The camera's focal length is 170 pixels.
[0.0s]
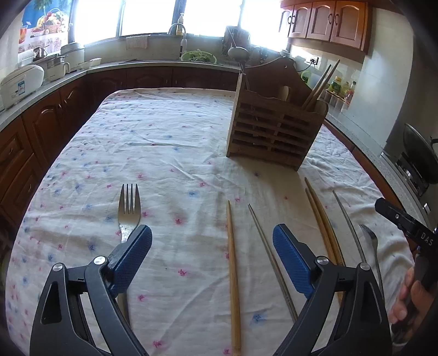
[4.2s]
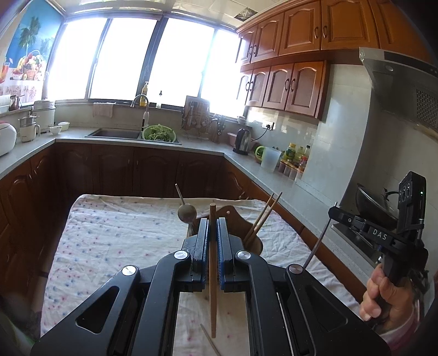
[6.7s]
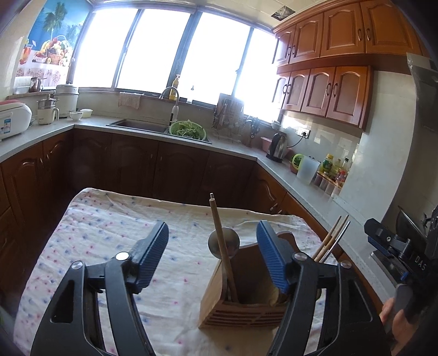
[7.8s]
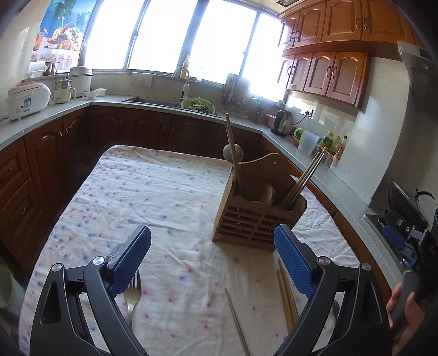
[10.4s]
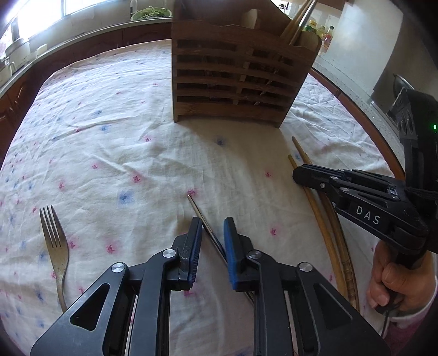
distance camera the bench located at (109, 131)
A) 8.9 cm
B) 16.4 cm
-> B
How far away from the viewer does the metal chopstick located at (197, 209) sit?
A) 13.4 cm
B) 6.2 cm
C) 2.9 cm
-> A
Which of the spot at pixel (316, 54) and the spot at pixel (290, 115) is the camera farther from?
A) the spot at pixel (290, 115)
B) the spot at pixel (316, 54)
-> A
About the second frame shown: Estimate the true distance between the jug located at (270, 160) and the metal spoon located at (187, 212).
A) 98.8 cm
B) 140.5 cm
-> A
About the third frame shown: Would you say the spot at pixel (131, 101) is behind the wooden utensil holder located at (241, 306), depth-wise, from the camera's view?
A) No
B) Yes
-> B
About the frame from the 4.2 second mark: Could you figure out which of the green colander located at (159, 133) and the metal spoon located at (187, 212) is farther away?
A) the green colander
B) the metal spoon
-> A
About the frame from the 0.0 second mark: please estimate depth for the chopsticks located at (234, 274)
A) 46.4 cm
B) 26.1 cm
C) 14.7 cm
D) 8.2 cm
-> C
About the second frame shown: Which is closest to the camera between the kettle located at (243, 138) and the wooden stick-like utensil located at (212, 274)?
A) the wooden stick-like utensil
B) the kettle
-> A
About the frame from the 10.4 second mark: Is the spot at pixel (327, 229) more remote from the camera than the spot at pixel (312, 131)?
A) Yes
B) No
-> B
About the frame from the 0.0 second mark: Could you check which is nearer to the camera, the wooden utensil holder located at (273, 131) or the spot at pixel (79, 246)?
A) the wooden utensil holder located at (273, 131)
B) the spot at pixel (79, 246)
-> B
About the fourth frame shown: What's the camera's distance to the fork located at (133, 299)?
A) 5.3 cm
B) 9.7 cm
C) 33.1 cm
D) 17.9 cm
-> D
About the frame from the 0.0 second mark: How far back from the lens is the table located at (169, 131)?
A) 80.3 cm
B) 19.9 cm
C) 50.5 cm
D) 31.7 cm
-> D
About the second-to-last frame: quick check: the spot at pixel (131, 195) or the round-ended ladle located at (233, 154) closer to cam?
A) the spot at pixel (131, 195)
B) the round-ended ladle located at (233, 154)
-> B
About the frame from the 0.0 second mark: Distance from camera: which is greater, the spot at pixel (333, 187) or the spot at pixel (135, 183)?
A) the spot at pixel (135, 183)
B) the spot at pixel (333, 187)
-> B
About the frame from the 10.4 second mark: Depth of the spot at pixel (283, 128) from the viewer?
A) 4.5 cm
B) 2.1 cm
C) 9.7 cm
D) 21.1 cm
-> D
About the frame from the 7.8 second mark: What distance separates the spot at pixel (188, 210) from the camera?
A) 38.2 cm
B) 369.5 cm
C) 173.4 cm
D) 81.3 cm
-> A
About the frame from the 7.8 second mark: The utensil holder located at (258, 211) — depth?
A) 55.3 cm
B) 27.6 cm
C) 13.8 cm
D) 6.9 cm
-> B
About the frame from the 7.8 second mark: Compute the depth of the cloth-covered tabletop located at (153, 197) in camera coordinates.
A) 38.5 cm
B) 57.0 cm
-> A
